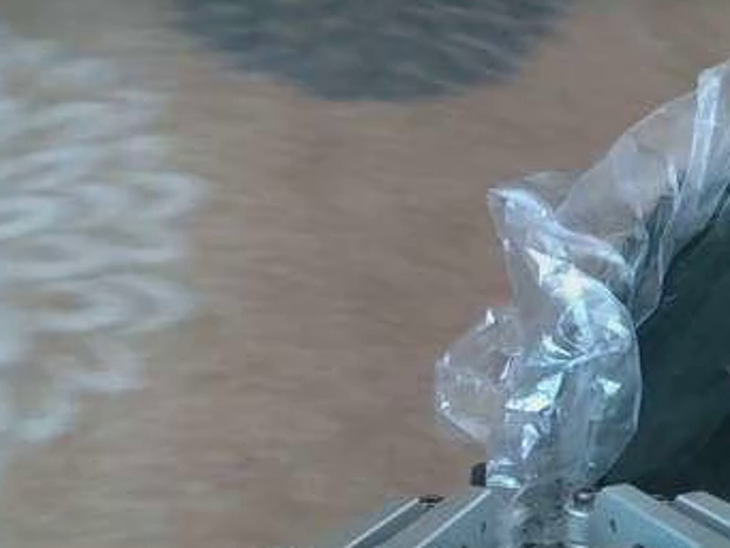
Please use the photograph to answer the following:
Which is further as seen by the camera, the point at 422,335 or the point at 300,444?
the point at 422,335

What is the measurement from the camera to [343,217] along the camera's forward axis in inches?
23.99

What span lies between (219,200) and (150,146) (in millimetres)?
73

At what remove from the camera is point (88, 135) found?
2.135 feet

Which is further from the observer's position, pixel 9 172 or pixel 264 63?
pixel 264 63

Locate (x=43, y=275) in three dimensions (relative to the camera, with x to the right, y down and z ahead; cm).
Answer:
(-20.4, 0.1, 57.7)

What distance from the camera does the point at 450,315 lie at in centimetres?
56.2

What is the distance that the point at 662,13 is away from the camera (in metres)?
0.758

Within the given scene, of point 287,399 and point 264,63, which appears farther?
point 264,63

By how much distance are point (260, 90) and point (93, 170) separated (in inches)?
5.49

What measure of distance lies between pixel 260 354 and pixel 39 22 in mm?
364

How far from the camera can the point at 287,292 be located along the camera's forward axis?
57.2 centimetres

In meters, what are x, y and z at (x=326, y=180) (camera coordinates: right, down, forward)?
(-0.026, -0.068, 0.629)

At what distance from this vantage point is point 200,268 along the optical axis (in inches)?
22.94

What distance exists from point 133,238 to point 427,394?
0.227 metres

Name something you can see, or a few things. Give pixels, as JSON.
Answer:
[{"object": "liner", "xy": [658, 219]}]

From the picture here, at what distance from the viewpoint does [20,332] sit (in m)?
0.552

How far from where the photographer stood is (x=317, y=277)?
1.899ft
